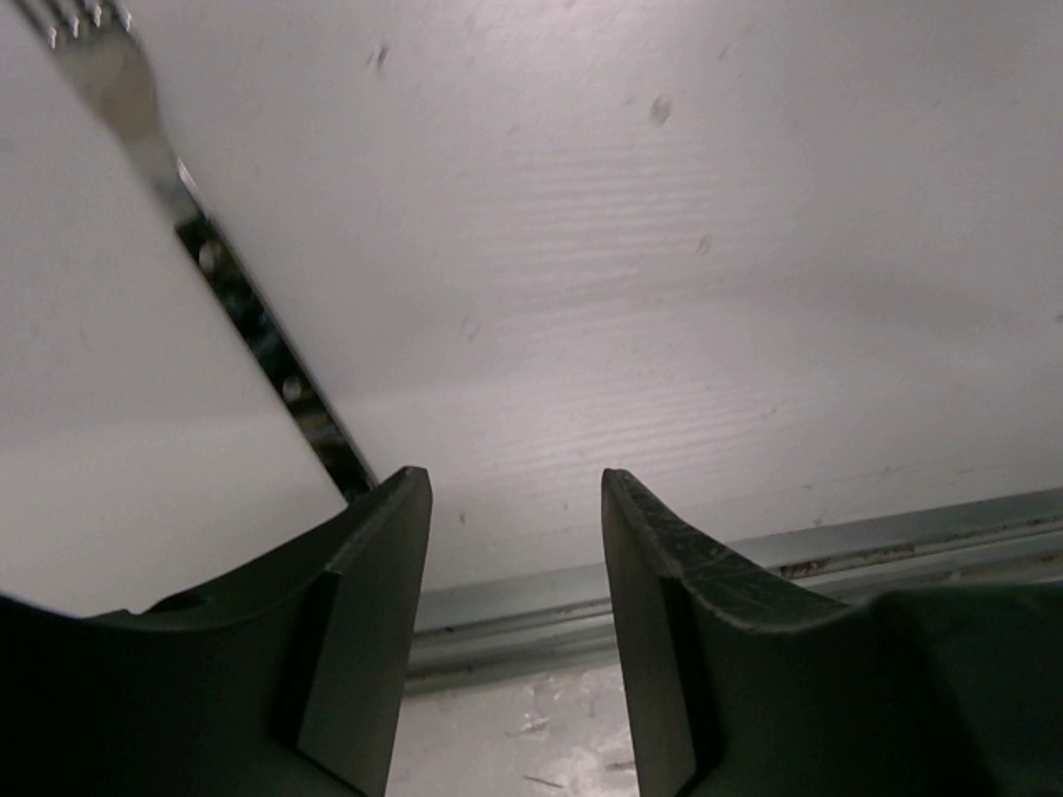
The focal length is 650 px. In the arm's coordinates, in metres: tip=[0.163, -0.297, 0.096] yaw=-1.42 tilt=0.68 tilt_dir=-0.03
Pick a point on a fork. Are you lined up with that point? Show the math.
Fork: at (93, 45)
Spot straight below the gripper: (484, 401)
Gap right in the image ≈ -0.111 m
Gap up in the image ≈ 0.110 m
Image right, in the arm's axes = (cos(yaw), sin(yaw)) = (cos(-1.42), sin(-1.42)) = (0.150, -0.989)
Image up, in the arm's axes = (-sin(yaw), cos(yaw)) = (0.989, 0.150)
Move = gap right × image right + gap up × image up = -0.111 × (0.150, -0.989) + 0.110 × (0.989, 0.150) = (0.092, 0.126) m
New position = tip + move = (0.163, -0.297) + (0.092, 0.126) = (0.255, -0.171) m
Distance to move = √(0.092² + 0.126²) = 0.156 m
Lined up (within 0.02 m)? 0.156 ≥ 0.02, so no
